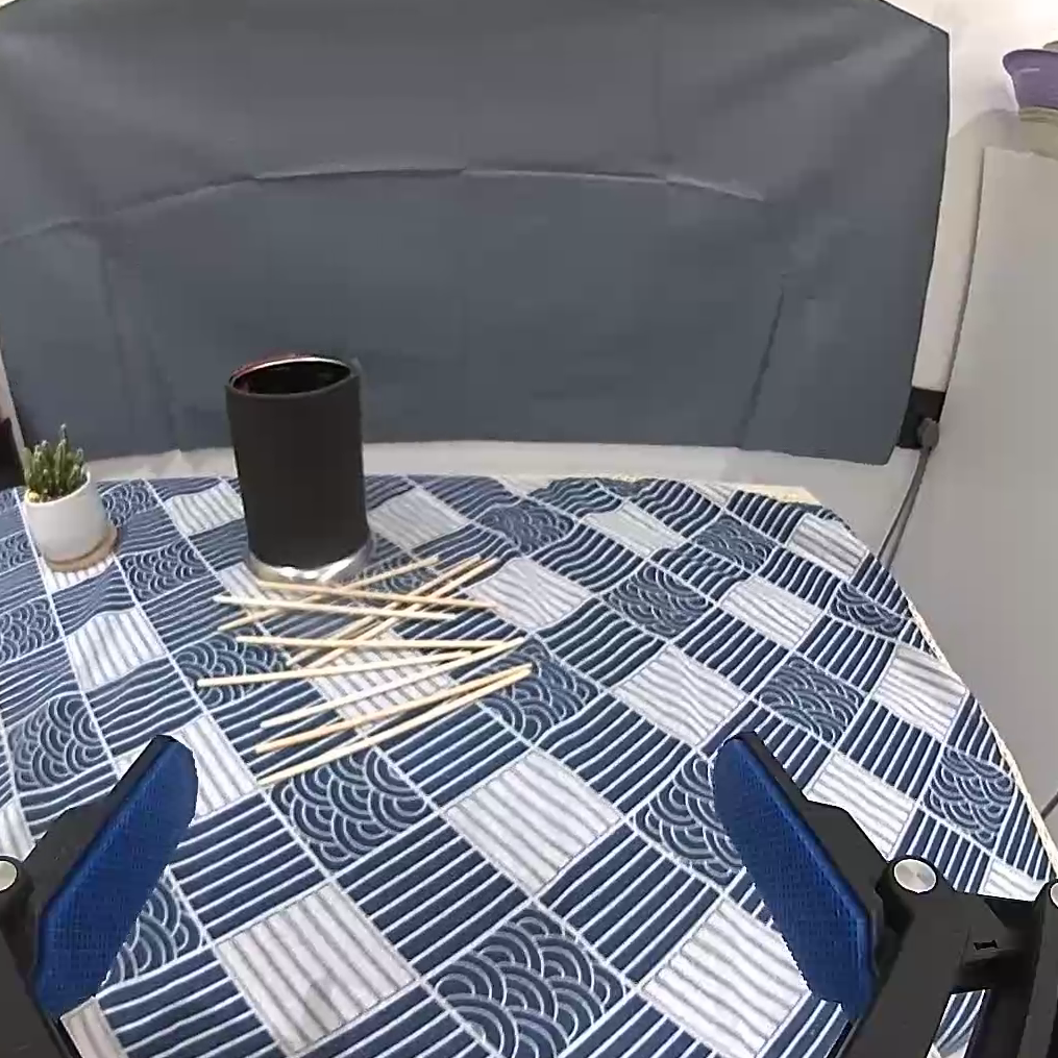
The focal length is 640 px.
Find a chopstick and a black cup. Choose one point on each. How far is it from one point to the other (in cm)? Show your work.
Chopstick: pixel (486, 684), depth ≈ 42.1 cm
Black cup: pixel (294, 411), depth ≈ 44.1 cm
Offset across the image ≈ 23.2 cm
Depth offset = 44.1 - 42.1 = 2.0 cm
Total distance = √(offset across the image² + depth offset²) = √(23.2² + 2.0²) = 23.3 cm
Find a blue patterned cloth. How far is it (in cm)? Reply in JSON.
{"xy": [497, 933], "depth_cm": 27.9}
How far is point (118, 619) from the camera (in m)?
0.473
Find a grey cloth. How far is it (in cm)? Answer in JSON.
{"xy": [579, 180], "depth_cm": 54.9}
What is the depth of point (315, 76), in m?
0.486
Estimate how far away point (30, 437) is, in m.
0.706
